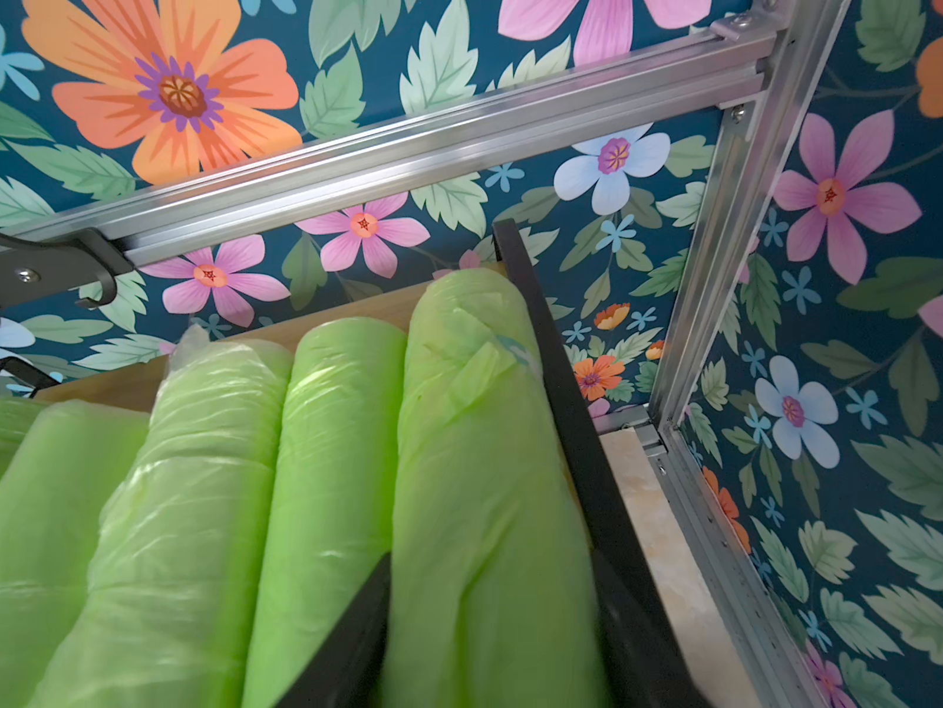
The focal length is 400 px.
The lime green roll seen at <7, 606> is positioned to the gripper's left.
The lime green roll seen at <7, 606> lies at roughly 11.1 centimeters from the camera.
